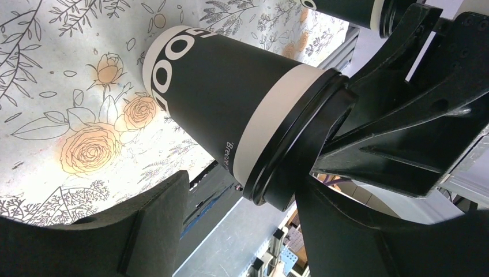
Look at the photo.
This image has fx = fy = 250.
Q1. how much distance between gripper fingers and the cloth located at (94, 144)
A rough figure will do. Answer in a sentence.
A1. From the fingertips, the distance to the cloth comes to 10 centimetres.

